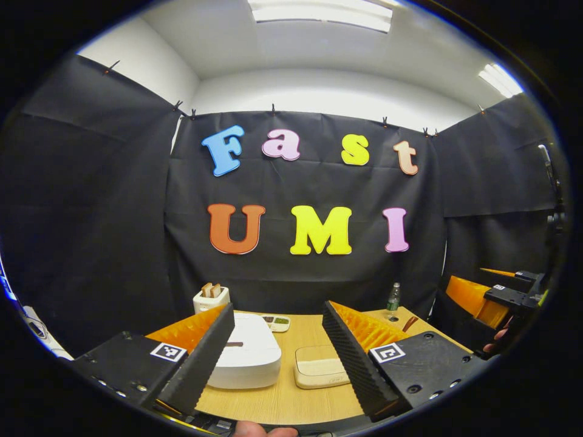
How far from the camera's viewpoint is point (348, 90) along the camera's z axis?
3.906 feet

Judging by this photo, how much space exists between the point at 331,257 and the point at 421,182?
0.75 metres

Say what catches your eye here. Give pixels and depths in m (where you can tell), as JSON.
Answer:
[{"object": "white toaster", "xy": [209, 303], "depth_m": 0.615}, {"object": "clear rice box", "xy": [320, 370]}, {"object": "small tray", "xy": [279, 323], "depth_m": 0.723}, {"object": "white rice cooker", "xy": [247, 358], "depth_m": 0.315}, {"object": "wooden table", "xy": [286, 394]}, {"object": "bottle", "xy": [393, 298], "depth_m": 0.709}]

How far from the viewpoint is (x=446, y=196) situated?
920mm

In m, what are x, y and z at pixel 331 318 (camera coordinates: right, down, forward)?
(0.030, 0.081, 0.120)

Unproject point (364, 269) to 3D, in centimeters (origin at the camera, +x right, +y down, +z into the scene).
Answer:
(40.1, 31.3, 97.3)

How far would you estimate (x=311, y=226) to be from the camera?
100.5 centimetres

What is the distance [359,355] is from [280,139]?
3.712 ft

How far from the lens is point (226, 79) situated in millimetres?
1195

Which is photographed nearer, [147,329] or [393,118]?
[147,329]

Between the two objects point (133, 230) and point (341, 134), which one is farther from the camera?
point (341, 134)

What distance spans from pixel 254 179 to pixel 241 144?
0.848ft

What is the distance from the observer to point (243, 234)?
97.2 centimetres

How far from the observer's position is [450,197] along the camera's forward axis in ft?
2.94

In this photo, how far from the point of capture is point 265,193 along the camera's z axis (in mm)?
1005

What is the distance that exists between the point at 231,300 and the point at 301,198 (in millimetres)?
721

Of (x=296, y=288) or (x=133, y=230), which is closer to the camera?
(x=133, y=230)

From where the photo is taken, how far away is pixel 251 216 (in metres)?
0.98
